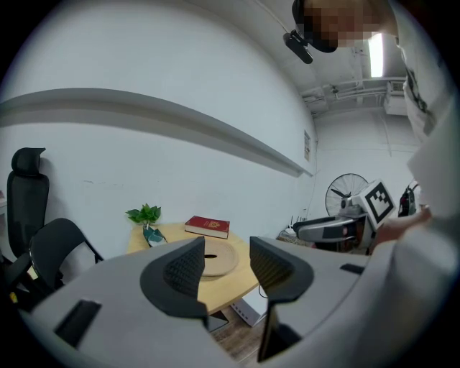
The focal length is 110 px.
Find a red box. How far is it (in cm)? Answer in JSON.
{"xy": [209, 226], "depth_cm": 66.0}
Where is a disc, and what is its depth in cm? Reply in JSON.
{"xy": [216, 261], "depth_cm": 35.3}
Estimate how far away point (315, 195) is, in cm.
224.4
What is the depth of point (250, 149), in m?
1.10
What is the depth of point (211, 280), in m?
0.31
